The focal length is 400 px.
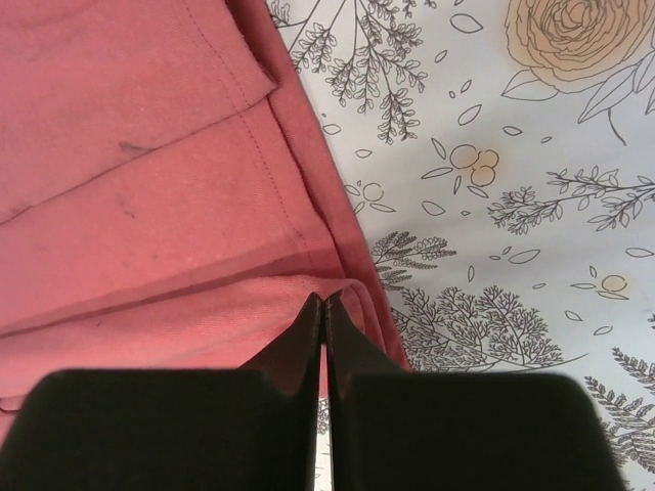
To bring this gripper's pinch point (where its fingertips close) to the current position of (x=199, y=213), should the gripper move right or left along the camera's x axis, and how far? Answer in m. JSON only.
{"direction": "left", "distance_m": 0.060}

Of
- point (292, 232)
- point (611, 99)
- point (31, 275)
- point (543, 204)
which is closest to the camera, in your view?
point (611, 99)

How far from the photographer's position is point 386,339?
0.188 meters

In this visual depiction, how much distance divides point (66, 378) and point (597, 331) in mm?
177

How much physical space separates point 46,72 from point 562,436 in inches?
9.10

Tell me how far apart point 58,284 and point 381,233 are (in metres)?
0.223

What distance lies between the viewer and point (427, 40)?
129 millimetres

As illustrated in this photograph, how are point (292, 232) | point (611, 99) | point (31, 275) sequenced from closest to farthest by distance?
point (611, 99), point (292, 232), point (31, 275)

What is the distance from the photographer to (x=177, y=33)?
0.151 meters

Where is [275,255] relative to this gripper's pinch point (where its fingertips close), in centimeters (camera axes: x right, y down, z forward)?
(-2.3, -1.7, 3.9)

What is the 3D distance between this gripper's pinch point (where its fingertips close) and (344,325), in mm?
41

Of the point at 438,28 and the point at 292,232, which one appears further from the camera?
the point at 292,232

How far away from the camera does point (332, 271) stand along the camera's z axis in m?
0.180

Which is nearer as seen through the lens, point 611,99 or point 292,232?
point 611,99

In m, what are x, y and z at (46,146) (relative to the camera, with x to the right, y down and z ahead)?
(-0.140, -0.051, 0.198)

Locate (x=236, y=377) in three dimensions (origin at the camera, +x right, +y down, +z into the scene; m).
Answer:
(-0.008, 0.011, 0.034)

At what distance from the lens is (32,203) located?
223 mm

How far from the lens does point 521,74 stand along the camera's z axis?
12.4 centimetres

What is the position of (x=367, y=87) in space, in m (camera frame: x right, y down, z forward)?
(0.014, -0.058, 0.142)

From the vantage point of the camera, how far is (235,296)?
198 millimetres

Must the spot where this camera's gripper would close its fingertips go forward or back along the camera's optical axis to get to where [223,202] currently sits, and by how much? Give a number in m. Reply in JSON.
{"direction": "forward", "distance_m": 0.035}

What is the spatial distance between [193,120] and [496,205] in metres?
0.124

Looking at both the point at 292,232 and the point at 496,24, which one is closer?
the point at 496,24

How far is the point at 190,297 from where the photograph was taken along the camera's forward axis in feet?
0.708

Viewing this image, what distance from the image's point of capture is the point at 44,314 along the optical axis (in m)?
0.285

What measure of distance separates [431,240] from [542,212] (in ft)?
0.135

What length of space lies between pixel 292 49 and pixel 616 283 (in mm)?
145
